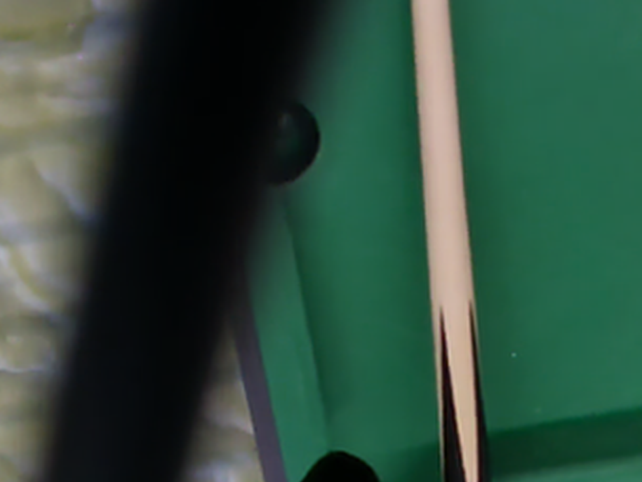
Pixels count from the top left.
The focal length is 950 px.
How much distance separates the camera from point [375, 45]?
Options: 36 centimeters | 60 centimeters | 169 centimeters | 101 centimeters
36 centimeters
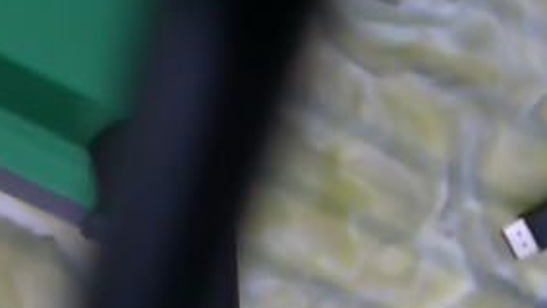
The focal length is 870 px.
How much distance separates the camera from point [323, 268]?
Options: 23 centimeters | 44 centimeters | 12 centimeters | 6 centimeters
44 centimeters
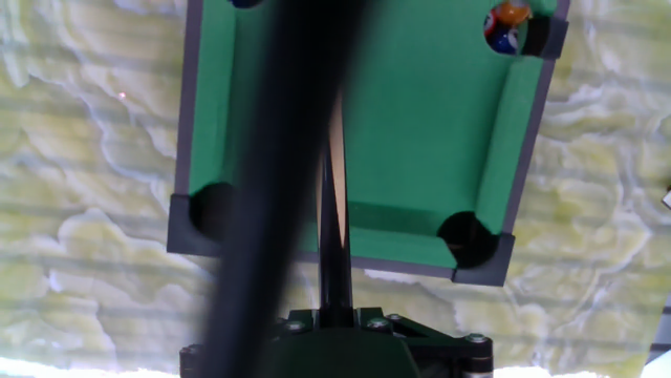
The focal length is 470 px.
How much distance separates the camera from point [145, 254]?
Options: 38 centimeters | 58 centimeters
38 centimeters
